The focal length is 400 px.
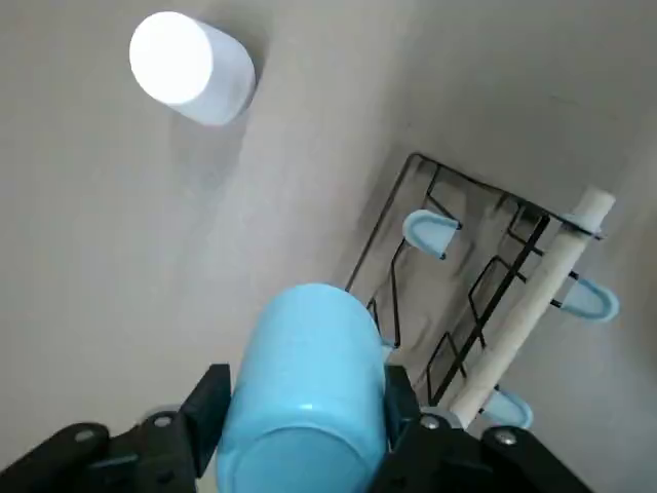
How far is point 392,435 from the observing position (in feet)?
0.400

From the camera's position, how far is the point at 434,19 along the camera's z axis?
1.049 feet

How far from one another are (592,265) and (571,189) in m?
0.074

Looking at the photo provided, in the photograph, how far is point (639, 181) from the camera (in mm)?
340

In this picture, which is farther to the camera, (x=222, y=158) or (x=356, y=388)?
(x=222, y=158)

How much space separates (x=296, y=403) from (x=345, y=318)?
5.2 centimetres

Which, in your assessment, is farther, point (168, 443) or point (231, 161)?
point (231, 161)

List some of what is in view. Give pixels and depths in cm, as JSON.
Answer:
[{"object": "light blue cup", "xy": [303, 395], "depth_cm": 11.9}]

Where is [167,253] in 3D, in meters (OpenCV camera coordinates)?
(-0.154, 0.001, 0.377)

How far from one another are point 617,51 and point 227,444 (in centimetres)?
39.6

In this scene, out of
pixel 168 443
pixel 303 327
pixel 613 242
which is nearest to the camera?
pixel 168 443

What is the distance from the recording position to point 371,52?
328 millimetres

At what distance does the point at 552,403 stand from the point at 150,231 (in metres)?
0.425

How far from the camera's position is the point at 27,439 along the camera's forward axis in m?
0.434

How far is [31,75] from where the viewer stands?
34.6 centimetres

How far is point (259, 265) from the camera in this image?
1.230ft

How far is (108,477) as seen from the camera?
0.313 feet

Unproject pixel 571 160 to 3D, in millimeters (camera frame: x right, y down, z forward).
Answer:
(207, -79, 339)
